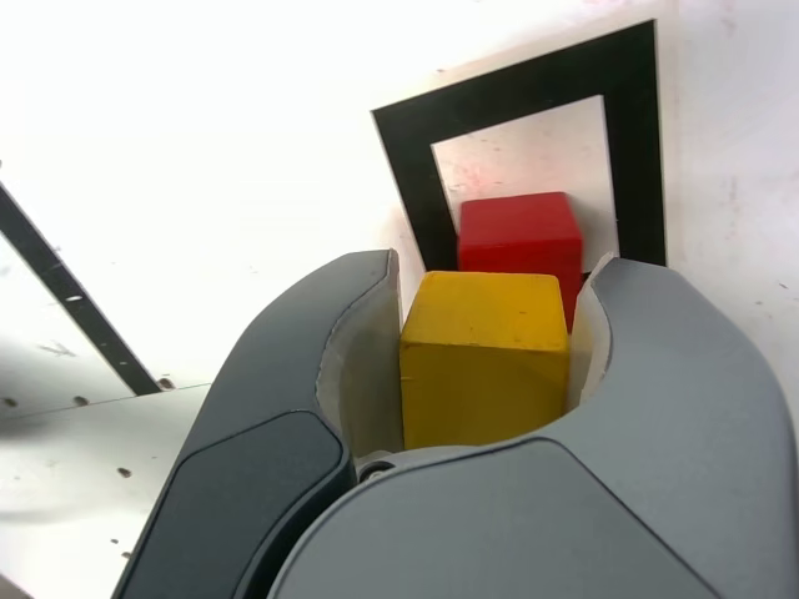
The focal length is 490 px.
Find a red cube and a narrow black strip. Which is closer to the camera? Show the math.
Red cube: at (521, 237), depth ~ 16.0 cm
Narrow black strip: at (61, 292), depth ~ 24.7 cm
Compare the depths: 16.0 < 24.7
Answer: red cube
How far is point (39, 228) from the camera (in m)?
0.23
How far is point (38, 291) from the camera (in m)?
0.25
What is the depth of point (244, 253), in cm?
22.1
